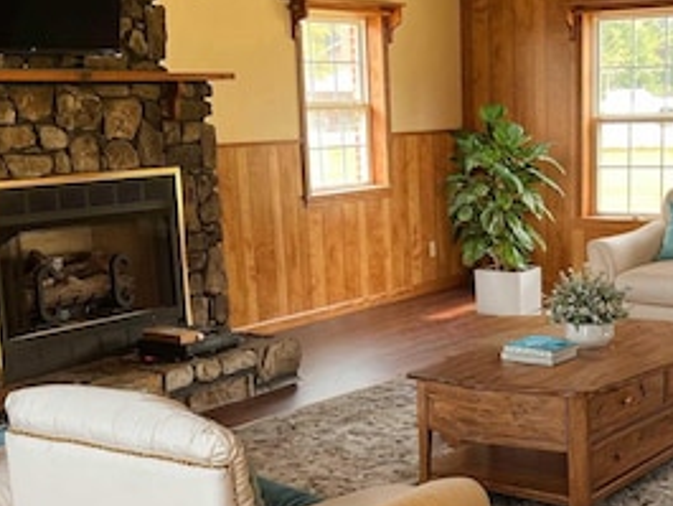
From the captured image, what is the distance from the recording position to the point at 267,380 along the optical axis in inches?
251

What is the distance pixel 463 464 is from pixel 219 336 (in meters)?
2.14

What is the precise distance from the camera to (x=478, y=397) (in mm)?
4278

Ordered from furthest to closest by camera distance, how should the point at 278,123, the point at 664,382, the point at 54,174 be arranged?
the point at 278,123 → the point at 54,174 → the point at 664,382

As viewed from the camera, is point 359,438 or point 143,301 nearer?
point 359,438

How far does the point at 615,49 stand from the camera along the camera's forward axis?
9092mm

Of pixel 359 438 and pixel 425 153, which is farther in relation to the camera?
pixel 425 153

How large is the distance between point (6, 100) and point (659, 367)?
3.32 m

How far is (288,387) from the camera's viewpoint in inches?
254

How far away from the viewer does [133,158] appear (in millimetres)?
6651

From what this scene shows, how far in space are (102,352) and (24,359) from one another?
0.50m

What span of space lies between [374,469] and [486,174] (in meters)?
4.43

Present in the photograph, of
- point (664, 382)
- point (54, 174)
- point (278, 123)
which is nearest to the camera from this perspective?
point (664, 382)

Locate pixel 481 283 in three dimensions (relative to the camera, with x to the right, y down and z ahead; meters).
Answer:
(1.02, 0.21, 8.59)

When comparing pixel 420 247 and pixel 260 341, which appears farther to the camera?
pixel 420 247

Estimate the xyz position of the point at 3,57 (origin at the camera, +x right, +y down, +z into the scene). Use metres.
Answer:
(-1.58, -0.92, 6.19)

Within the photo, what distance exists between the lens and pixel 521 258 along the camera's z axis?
28.8 feet

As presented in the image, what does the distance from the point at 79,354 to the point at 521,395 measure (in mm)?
2906

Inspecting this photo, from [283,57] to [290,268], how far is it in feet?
4.48

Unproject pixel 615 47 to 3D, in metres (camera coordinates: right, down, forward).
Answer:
(2.07, -1.52, 9.09)

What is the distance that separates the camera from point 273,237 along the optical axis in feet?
26.7

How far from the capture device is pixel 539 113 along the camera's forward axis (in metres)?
9.41

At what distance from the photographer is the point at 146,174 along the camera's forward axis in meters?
6.70
